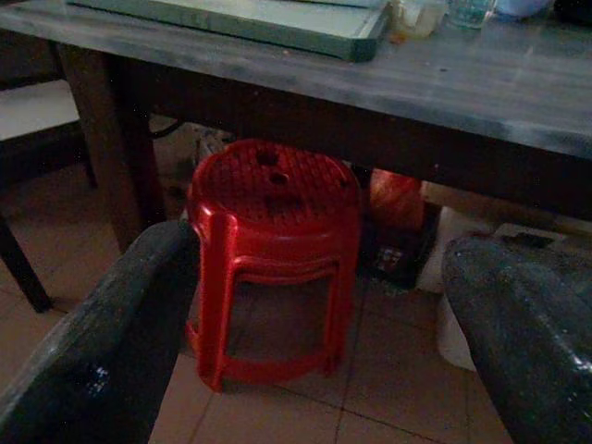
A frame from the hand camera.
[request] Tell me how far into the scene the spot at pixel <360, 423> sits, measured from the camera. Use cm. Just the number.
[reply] 81.7
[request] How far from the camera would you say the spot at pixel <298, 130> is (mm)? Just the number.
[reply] 404
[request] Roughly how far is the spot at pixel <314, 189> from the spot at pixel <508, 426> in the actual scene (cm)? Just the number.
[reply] 59.5
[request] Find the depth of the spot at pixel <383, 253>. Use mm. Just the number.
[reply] 1082
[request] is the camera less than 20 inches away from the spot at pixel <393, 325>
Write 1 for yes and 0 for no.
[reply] 0
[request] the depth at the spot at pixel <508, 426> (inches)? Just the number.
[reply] 2.9
